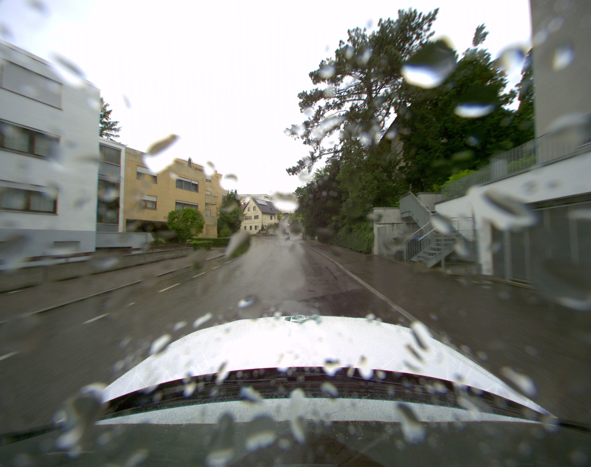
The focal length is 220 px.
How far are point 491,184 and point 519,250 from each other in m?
2.29

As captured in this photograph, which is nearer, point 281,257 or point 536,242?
point 536,242

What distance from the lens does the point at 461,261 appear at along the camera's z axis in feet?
26.5

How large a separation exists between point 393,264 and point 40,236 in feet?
56.1

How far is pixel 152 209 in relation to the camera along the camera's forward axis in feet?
75.8

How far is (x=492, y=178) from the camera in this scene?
8.16 metres

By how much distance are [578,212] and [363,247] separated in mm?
9582

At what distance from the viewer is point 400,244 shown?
33.5 ft

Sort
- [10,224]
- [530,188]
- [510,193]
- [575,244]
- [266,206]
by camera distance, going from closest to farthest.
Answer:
[575,244], [530,188], [510,193], [10,224], [266,206]

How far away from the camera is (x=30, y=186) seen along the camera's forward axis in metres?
10.8

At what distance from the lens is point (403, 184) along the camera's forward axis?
16384 mm

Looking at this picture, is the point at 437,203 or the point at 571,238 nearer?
the point at 571,238

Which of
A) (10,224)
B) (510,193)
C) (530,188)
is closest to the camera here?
(530,188)

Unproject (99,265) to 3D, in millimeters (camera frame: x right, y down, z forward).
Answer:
(-7320, 1197, 8067)

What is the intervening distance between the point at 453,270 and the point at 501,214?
2421mm

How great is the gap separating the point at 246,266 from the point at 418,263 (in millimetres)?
7654

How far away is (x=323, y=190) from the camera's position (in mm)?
26901

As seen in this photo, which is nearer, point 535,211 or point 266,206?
point 535,211

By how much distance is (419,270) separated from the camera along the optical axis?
817 centimetres

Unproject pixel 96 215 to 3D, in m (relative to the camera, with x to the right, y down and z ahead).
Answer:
(-11.88, -0.97, 12.91)

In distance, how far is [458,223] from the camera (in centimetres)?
1001

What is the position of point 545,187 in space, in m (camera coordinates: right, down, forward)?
(6.44, -1.16, 5.79)

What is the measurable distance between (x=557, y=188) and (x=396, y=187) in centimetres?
945
